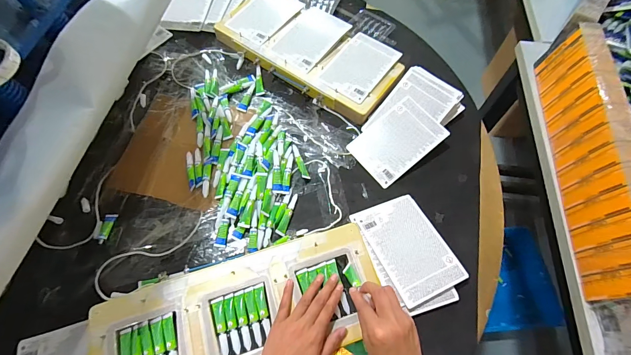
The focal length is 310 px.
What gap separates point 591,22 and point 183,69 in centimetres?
85.4

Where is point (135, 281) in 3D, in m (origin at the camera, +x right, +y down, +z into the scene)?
(-0.297, 0.172, 0.512)

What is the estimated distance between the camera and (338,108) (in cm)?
65.6

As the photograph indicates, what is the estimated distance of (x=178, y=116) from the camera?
0.646 metres

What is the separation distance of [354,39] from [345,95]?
0.158 m

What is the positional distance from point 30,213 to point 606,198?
2.749ft

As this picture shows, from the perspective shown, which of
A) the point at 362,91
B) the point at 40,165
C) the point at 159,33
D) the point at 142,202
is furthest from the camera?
the point at 159,33

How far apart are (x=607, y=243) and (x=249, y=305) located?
555 millimetres

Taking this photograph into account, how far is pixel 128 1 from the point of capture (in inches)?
20.85

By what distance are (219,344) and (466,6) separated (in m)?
2.320

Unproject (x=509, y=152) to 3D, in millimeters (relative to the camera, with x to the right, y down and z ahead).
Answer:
(904, -119, 1450)

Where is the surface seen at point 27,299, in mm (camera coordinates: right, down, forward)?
(-460, 194, 495)

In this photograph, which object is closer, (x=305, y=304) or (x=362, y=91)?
(x=305, y=304)

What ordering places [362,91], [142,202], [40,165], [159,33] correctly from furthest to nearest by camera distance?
[159,33]
[362,91]
[142,202]
[40,165]

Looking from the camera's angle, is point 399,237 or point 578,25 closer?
point 399,237

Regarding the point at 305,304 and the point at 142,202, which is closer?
the point at 305,304

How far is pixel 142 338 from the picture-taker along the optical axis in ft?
1.464

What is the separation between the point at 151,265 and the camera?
52.4 centimetres

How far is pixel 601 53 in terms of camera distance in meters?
0.584

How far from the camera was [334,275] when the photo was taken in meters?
0.478

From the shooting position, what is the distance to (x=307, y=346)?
408 millimetres

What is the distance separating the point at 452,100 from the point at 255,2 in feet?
1.684

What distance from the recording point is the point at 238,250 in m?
0.533
